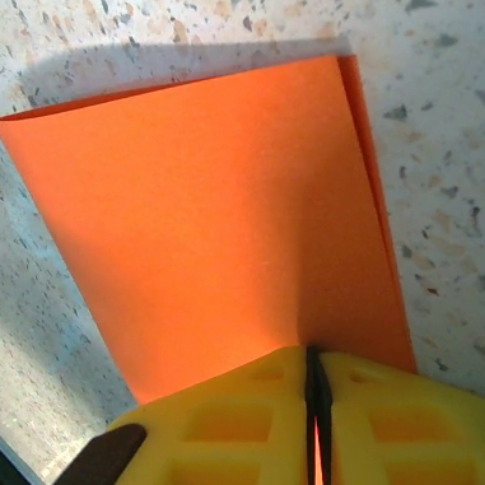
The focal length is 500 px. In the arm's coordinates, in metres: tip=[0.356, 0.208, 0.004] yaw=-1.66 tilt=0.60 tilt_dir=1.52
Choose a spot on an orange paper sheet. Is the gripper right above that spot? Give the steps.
Orange paper sheet: pixel (211, 208)
Going straight down, the gripper lands at: (321, 372)
Gap right in the image ≈ -0.020 m
Gap up in the image ≈ 0.031 m
Image right, in the arm's axes = (cos(yaw), sin(yaw)) = (cos(-1.66), sin(-1.66)) = (-0.089, -0.996)
Image up, in the arm's axes = (-sin(yaw), cos(yaw)) = (0.996, -0.089)
Move = gap right · image right + gap up · image up = -0.020 · (-0.089, -0.996) + 0.031 · (0.996, -0.089) = (0.033, 0.017) m
Goal = tip + move = (0.356, 0.208) + (0.033, 0.017) = (0.389, 0.225) m
Distance to move = √(0.033² + 0.017²) = 0.037 m
Lined up (within 0.02 m)? 0.037 ≥ 0.02, so no
